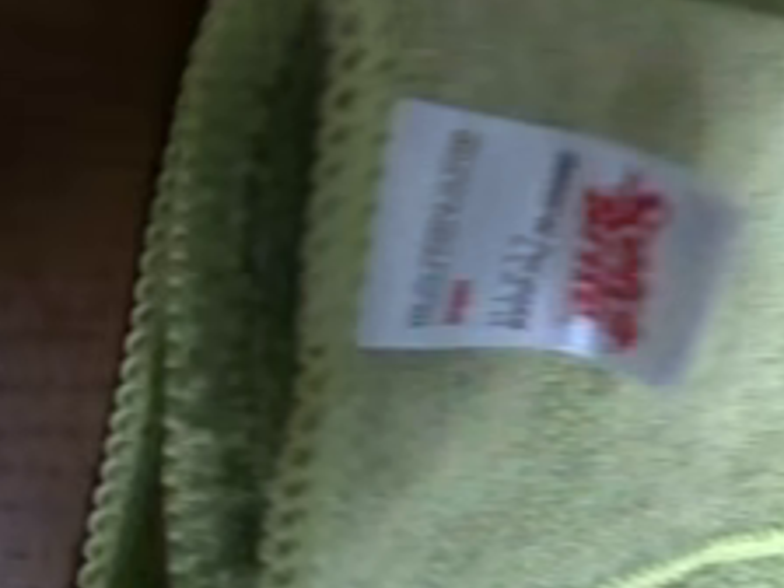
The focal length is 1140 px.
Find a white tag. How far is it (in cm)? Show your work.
Position in the image: (547, 236)
Edge pixels: (535, 346), (570, 136)
Apparent size = sqrt((570 - 535)**2 + (346 - 136)**2) = 213 px
Actual size ~ 2.1 cm
Distance from the camera = focal length * actual size / apparent size = 1140 * 2.1 / 213 = 11.2 cm
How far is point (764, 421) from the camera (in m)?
0.15
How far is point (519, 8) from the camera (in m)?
0.10
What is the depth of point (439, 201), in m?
0.10
